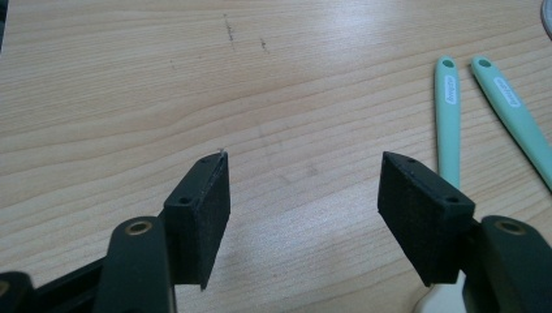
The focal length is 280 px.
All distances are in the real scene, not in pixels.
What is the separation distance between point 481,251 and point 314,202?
8.8 cm

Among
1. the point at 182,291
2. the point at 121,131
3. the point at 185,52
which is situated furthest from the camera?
the point at 185,52

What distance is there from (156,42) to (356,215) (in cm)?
17.5

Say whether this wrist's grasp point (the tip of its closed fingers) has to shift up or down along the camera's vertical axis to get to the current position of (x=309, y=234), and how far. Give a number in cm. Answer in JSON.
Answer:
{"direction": "down", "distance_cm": 3.1}

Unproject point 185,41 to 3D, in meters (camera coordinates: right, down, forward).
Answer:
(-0.065, -0.082, 0.200)

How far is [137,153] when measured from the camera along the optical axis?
6.19 inches

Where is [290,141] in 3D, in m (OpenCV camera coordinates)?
(0.008, -0.009, 0.164)

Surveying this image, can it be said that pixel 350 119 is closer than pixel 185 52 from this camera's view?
Yes

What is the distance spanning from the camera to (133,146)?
15.9 centimetres

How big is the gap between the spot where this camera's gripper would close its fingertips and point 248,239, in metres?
0.047

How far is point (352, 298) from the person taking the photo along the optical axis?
0.127 metres

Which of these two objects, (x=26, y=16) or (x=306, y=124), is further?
(x=26, y=16)

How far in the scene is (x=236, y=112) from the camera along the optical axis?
6.79 inches

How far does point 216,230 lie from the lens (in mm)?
85

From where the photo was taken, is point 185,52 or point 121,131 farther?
point 185,52

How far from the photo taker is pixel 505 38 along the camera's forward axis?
0.215 meters

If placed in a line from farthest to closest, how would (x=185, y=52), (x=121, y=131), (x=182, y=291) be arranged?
(x=185, y=52) → (x=121, y=131) → (x=182, y=291)

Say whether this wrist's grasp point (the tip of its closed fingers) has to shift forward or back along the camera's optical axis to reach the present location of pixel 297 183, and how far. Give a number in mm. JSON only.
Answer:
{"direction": "forward", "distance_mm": 39}

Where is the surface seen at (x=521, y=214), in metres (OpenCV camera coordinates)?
(0.130, 0.031, 0.149)

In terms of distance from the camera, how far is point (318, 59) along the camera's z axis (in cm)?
19.6

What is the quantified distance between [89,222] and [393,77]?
7.86 inches

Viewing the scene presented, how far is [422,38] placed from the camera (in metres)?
0.211

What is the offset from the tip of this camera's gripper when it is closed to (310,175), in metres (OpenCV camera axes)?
(0.009, 0.003, 0.041)

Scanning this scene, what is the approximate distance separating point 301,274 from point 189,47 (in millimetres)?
163

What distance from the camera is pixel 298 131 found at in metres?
0.168

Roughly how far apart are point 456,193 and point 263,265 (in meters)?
0.090

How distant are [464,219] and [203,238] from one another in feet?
0.215
